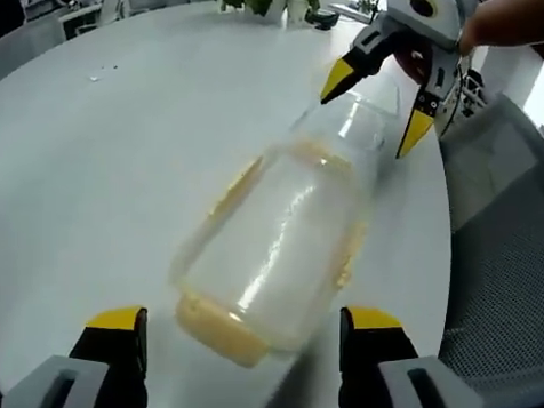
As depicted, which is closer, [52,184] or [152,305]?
[152,305]

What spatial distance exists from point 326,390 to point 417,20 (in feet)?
1.04

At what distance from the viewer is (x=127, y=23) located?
610 millimetres

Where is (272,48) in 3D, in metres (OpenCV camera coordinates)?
(0.007, -0.348, 0.465)

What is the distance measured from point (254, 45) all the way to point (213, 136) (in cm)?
36.4

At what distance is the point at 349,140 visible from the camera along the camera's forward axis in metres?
0.28

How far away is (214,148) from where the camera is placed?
0.23m

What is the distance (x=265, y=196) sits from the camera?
0.21m

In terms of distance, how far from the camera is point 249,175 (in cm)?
22.0

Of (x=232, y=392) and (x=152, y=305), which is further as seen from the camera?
(x=152, y=305)

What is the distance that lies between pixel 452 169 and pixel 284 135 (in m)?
0.30

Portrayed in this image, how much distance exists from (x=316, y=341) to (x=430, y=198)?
0.22 meters

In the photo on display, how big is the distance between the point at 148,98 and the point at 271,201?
229 millimetres

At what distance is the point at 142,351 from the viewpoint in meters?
0.08

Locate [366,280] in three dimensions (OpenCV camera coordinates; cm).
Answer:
(7.5, 6.1, 17.6)

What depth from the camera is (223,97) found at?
29.7 cm

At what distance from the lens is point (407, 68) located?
0.738ft

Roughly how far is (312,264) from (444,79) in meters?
0.22

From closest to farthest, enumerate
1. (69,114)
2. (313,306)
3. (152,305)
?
(152,305)
(313,306)
(69,114)

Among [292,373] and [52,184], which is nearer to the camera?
[292,373]

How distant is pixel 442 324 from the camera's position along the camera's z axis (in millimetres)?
158

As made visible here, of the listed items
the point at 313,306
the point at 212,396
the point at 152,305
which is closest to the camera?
the point at 212,396

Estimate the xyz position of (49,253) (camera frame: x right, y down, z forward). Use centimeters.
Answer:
(-18.3, 4.3, 13.4)
